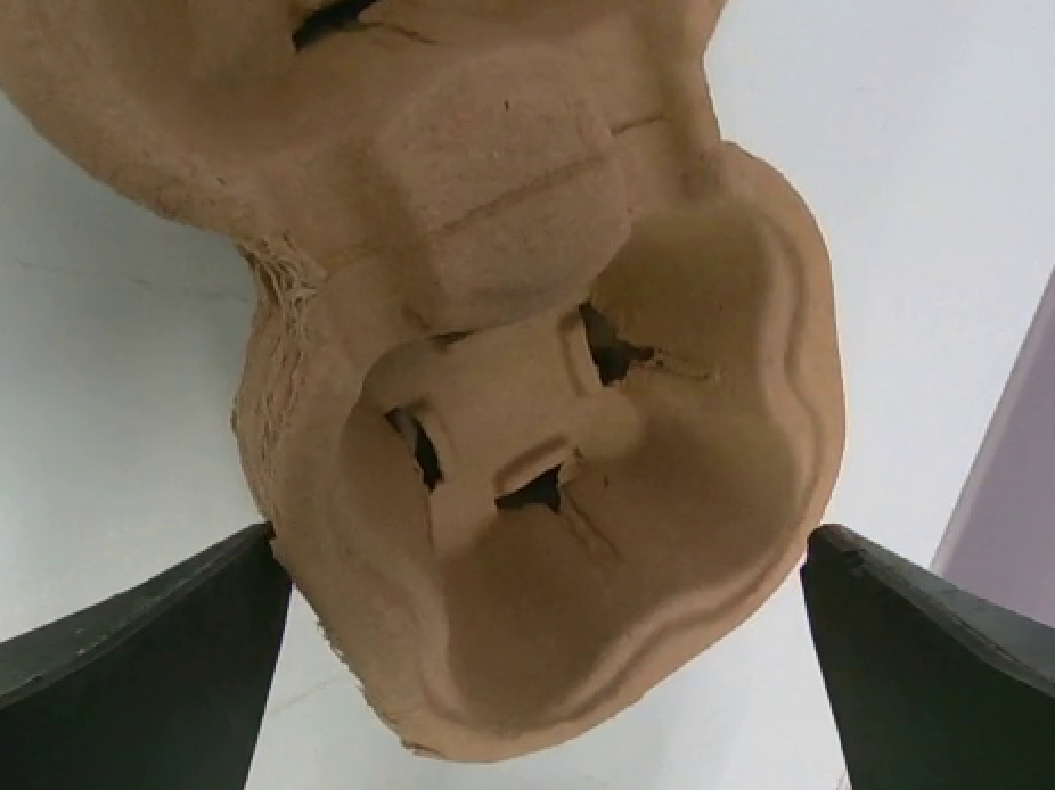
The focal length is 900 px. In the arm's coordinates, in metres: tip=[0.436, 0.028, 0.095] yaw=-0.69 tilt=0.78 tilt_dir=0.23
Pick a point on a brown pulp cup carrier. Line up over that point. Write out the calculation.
Brown pulp cup carrier: pixel (536, 420)
Going straight down, the gripper lands at: (462, 485)
Error right in the image ≈ 0.017 m
Error up in the image ≈ 0.011 m
Image right, in the arm's axes = (cos(yaw), sin(yaw)) = (cos(-0.69), sin(-0.69)) = (0.771, -0.637)
Image up, in the arm's axes = (-sin(yaw), cos(yaw)) = (0.637, 0.771)
Move = error right * image right + error up * image up = 0.017 * (0.771, -0.637) + 0.011 * (0.637, 0.771) = (0.020, -0.002) m
Target = tip + move = (0.436, 0.028) + (0.020, -0.002) = (0.456, 0.026) m
Distance to move = sqrt(0.020^2 + (-0.002)^2) = 0.02010 m
Already lined up (within 0.02 m)? 0.02010 >= 0.02, so no
